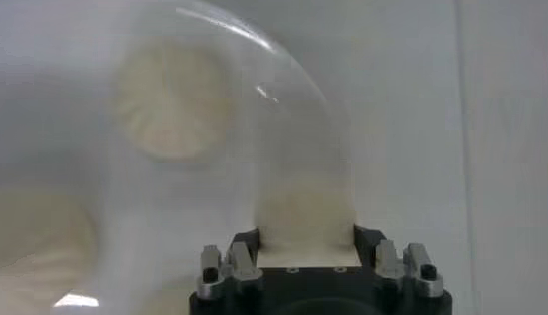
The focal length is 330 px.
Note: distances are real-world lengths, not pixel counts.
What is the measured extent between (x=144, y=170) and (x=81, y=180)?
0.130ft

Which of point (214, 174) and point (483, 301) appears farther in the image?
point (483, 301)

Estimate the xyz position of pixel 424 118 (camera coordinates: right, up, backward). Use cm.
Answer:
(15.5, 4.0, -33.2)

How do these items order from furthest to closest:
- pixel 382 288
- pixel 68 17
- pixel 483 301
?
pixel 483 301 → pixel 68 17 → pixel 382 288

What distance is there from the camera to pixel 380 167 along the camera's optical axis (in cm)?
31.2

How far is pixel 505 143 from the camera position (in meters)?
0.369

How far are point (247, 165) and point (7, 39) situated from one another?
172mm

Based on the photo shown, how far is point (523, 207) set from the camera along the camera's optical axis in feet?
1.236

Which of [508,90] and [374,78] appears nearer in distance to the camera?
[374,78]

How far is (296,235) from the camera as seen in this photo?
0.230 m

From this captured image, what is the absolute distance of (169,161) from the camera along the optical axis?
0.249 m

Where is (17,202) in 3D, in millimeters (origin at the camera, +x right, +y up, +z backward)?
(-159, -28, -215)

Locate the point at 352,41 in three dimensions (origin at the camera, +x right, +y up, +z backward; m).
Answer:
(0.073, 0.108, -0.306)

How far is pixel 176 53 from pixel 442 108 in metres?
0.267

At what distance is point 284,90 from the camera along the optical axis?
0.897 ft

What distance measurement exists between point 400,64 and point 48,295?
13.33 inches

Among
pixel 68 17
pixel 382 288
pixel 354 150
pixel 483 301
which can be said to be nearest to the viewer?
pixel 382 288

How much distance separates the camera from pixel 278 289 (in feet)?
0.493

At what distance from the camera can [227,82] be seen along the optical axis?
0.845ft

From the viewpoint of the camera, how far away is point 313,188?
0.242m

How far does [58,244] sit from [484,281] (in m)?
0.405

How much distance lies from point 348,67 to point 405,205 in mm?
145

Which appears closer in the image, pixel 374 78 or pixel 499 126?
pixel 374 78
